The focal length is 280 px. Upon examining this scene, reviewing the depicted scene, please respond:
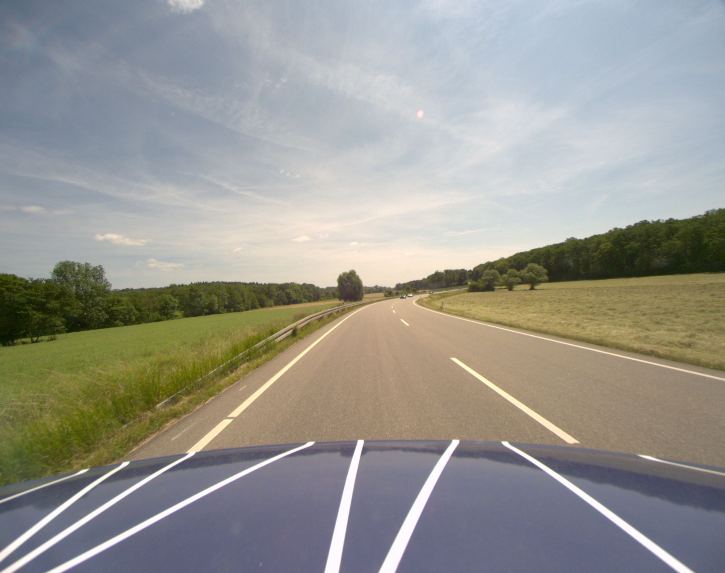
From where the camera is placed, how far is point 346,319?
2044 centimetres

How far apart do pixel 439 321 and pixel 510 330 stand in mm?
5642

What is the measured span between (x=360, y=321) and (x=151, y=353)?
1144 centimetres

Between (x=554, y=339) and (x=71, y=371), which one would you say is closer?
(x=554, y=339)

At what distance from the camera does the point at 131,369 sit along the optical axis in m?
10.2

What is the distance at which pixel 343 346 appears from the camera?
372 inches

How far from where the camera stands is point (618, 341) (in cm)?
1336

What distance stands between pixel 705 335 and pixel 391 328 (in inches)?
583

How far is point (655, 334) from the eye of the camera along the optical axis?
1403 centimetres

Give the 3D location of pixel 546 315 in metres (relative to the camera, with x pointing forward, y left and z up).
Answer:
(25.13, -16.46, -2.60)

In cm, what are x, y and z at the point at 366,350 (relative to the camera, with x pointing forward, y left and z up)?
(864, -13, -199)

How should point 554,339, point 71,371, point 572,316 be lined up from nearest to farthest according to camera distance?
point 554,339 → point 71,371 → point 572,316

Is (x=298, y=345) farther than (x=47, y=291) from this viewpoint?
No

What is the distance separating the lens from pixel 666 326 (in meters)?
16.2

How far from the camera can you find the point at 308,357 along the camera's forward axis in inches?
308

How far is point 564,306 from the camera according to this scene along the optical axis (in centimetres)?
3498

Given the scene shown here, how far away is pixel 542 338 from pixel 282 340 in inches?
365

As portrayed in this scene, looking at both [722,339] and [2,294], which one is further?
[2,294]

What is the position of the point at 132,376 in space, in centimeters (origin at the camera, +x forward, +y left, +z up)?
(913, 764, -298)

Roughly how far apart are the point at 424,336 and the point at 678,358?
8944mm

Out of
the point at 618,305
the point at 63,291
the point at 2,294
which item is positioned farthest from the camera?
the point at 63,291

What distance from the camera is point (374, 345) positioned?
31.7 feet

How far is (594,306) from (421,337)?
98.9 ft
